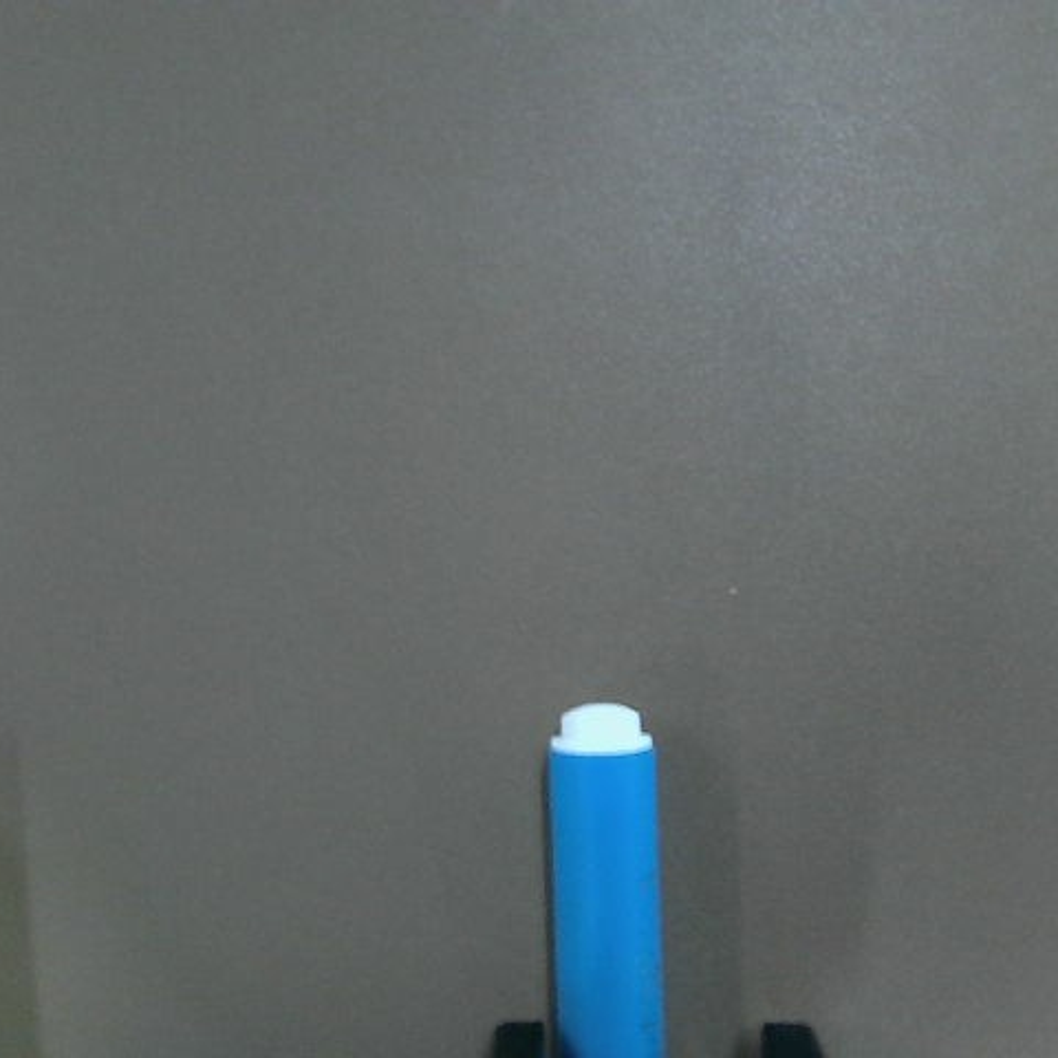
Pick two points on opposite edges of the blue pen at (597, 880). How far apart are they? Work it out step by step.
True size ≈ 1.5 cm
Edges: (554, 882), (658, 879)
Size in pixels = √((658 - 554)² + (882 - 879)²) = 104 px
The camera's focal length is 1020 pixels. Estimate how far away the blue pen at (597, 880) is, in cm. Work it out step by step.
Distance from the camera = focal length × true size / size in pixels = 1020 × 1.5 / 104 = 14.7 cm
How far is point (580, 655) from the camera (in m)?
0.163
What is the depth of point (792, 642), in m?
0.162
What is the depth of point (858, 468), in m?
0.165
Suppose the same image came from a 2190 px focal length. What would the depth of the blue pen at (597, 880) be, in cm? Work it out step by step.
Distance from the camera = focal length × true size / size in pixels = 2190 × 1.5 / 104 = 31.6 cm
